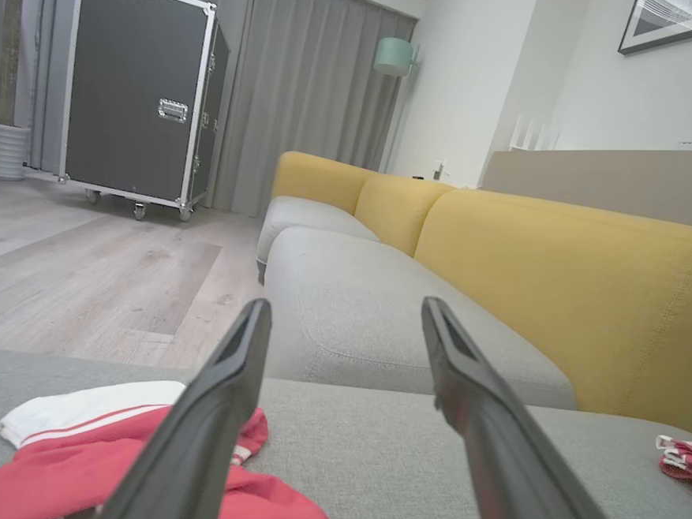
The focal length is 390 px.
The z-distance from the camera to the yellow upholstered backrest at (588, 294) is 0.81 meters.
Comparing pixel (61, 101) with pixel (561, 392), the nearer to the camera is pixel (561, 392).
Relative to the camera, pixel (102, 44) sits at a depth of 2.12 meters.
